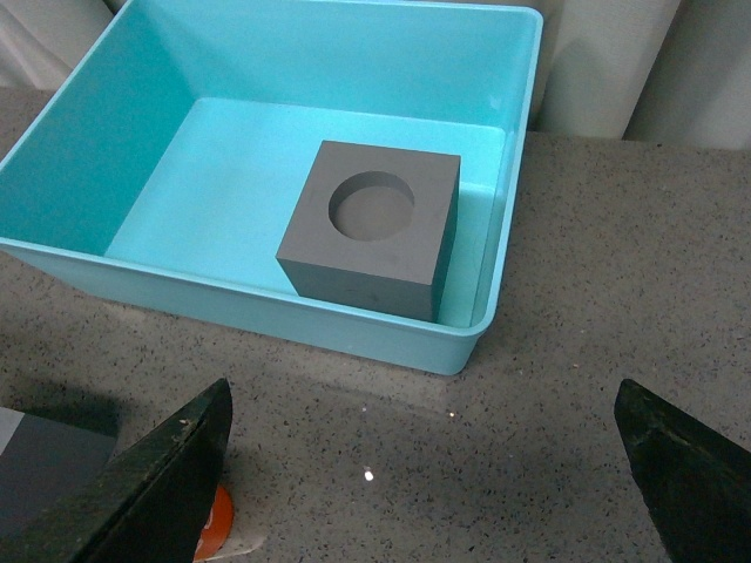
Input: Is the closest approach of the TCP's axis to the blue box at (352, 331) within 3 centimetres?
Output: no
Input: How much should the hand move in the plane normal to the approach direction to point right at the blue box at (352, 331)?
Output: left 2.1 centimetres and down 7.9 centimetres
